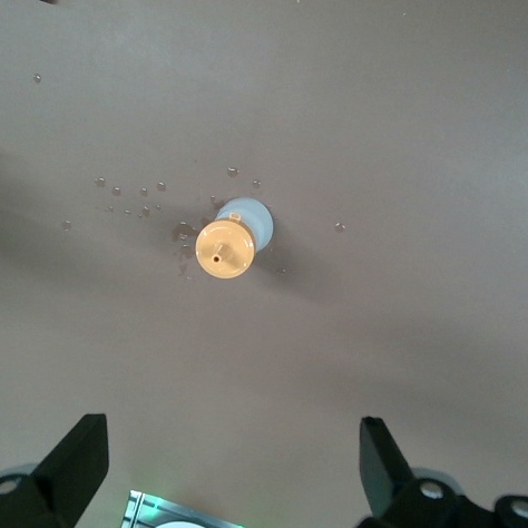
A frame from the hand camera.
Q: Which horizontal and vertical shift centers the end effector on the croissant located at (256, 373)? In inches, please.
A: Not visible
